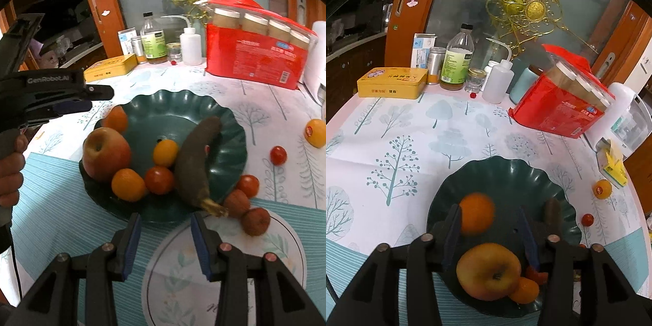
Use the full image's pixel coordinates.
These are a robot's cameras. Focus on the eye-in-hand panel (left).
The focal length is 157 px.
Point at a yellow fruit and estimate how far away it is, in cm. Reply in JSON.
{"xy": [165, 152], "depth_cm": 18.4}
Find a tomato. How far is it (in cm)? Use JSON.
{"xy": [159, 179], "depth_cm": 17.1}
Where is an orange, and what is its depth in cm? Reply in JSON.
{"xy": [115, 120], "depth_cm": 21.2}
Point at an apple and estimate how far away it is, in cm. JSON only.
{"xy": [105, 154], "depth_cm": 16.8}
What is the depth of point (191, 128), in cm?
23.8
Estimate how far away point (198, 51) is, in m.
0.352
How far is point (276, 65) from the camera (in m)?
0.244
